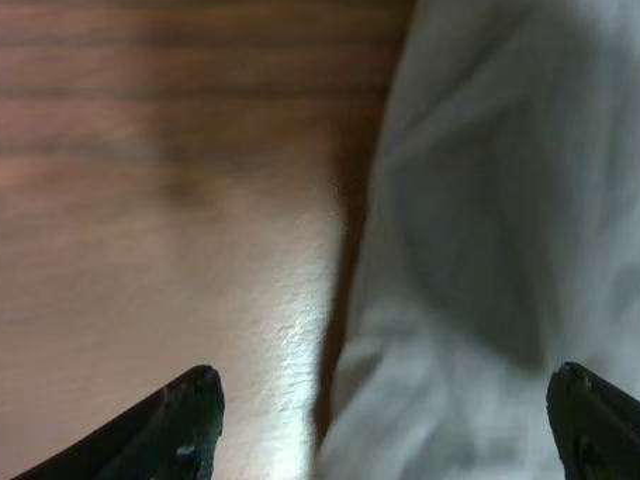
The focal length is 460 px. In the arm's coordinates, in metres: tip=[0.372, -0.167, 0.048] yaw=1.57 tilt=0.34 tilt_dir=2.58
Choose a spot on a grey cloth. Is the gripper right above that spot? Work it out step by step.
Grey cloth: pixel (601, 227)
Spot straight below the gripper: (352, 300)
Error right in the picture: about 0.087 m
Error up in the picture: about 0.023 m
Picture right, in the arm's axes = (cos(yaw), sin(yaw)) = (cos(1.57), sin(1.57)) = (0.001, 1.000)
Picture up, in the arm's axes = (-sin(yaw), cos(yaw)) = (-1.000, 0.001)
Move = error right * picture right + error up * picture up = 0.087 * (0.001, 1.000) + 0.023 * (-1.000, 0.001) = (-0.023, 0.087) m
Target = tip + move = (0.372, -0.167) + (-0.023, 0.087) = (0.349, -0.080) m
Distance to move = sqrt((-0.023)^2 + 0.087^2) = 0.090 m
Lined up (within 0.02 m)? 0.090 >= 0.02, so no
